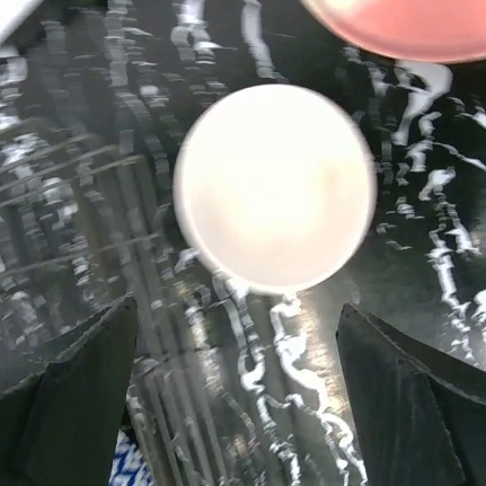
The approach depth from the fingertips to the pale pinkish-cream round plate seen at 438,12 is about 180 millimetres.
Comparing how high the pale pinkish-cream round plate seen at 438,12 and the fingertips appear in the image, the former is higher.
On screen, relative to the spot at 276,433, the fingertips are higher.
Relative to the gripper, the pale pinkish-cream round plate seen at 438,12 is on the right.
